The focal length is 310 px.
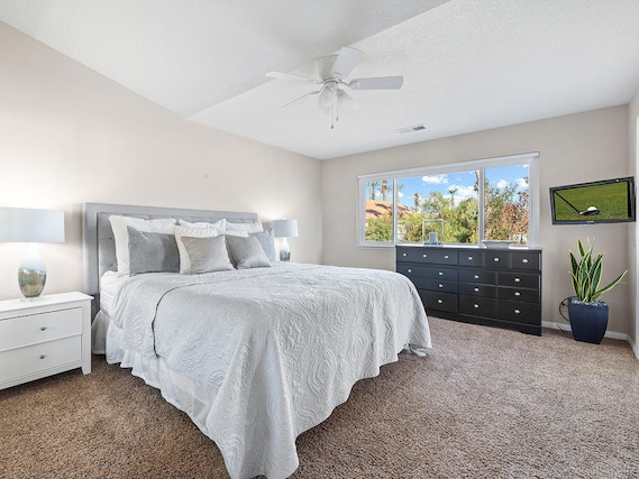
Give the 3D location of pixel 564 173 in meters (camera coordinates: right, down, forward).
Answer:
(2.84, -0.77, 3.70)

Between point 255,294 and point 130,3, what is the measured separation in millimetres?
2193

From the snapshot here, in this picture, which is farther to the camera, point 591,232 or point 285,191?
point 285,191

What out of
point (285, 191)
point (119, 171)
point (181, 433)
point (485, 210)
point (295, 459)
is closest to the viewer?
point (295, 459)

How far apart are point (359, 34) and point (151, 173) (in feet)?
8.44

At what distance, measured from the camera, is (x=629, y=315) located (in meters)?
3.30

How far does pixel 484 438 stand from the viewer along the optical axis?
173 cm

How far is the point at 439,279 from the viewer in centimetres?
408

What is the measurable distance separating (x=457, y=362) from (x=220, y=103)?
136 inches

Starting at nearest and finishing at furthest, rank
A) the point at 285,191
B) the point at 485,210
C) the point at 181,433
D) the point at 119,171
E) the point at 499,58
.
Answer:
1. the point at 181,433
2. the point at 499,58
3. the point at 119,171
4. the point at 485,210
5. the point at 285,191

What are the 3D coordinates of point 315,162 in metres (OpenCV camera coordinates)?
(-0.09, -1.42, 5.72)

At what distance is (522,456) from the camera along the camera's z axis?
159 cm

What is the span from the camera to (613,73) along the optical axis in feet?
8.95

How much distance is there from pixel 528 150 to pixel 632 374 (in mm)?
2561

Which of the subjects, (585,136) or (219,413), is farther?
(585,136)

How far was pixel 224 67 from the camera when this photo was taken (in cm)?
273

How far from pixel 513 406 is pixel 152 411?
2.32 meters

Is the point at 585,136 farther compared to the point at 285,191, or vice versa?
the point at 285,191

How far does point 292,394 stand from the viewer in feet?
5.07

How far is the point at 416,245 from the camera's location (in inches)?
180

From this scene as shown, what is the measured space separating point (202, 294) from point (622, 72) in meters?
3.81

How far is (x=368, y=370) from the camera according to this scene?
2.14 m

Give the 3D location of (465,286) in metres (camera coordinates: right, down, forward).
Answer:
(1.80, 0.58, 3.90)
